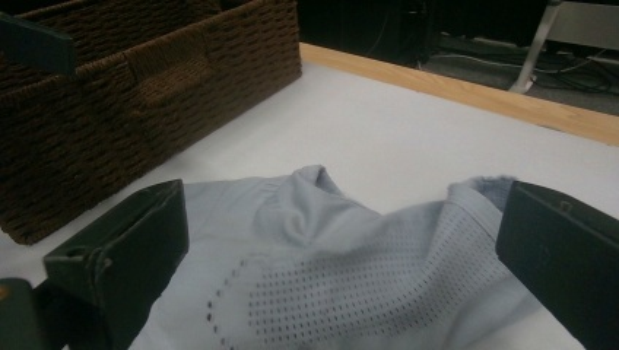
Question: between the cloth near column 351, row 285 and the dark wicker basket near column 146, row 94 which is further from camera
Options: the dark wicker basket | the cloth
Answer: the dark wicker basket

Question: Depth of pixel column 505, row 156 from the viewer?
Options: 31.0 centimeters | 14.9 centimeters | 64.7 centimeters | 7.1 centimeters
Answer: 31.0 centimeters

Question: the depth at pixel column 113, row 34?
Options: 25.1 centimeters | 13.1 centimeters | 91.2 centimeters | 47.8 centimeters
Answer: 47.8 centimeters

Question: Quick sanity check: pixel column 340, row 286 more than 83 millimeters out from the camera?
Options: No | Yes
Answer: Yes

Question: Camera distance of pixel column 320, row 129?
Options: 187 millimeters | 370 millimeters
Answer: 370 millimeters

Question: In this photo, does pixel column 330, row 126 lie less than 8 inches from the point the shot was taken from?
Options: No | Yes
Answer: No

